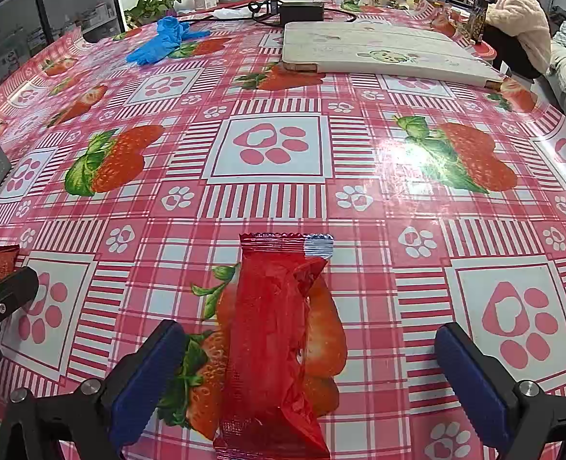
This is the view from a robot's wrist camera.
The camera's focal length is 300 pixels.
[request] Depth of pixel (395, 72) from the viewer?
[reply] 24.3 centimeters
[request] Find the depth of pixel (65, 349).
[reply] 10.8 centimeters
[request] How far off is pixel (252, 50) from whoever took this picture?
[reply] 30.0 centimeters
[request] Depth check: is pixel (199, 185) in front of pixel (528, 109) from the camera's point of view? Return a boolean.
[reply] True
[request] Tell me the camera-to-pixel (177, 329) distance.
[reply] 10.2 centimeters
